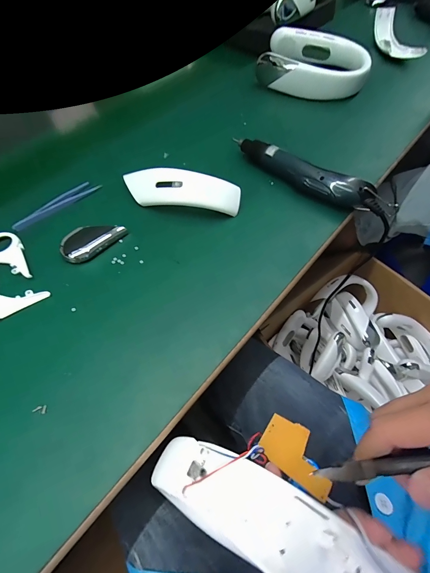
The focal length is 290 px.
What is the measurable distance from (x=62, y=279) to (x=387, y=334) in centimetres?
106.5

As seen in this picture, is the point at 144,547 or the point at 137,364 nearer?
the point at 137,364

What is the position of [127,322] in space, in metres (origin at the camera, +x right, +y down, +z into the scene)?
(-0.097, 0.040, 0.319)

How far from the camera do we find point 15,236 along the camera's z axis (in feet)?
1.25

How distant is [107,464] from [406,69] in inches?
34.94

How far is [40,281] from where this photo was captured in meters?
0.34

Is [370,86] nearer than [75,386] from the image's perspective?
No

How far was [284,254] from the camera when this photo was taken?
377mm

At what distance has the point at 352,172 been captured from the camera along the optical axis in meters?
0.61

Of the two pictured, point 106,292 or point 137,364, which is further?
point 106,292

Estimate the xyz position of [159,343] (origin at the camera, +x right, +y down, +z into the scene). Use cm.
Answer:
(-5.9, 6.1, 30.6)

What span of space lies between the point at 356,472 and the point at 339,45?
2.430ft

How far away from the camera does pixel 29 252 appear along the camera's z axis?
36.6 cm

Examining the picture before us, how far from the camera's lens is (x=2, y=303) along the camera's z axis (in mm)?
327

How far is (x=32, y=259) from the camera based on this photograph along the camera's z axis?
0.36m

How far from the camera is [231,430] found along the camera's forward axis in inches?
17.70

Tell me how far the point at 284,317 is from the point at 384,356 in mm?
318

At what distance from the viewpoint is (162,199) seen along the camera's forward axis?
0.39 metres

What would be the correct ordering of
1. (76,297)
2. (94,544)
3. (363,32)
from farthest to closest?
(363,32) → (94,544) → (76,297)

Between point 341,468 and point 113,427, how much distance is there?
0.630 feet

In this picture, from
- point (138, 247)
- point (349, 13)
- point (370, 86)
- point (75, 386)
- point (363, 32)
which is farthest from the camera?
point (349, 13)

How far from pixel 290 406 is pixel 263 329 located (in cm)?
42.0

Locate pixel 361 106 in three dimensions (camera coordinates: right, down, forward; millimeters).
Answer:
(297, -368, 587)
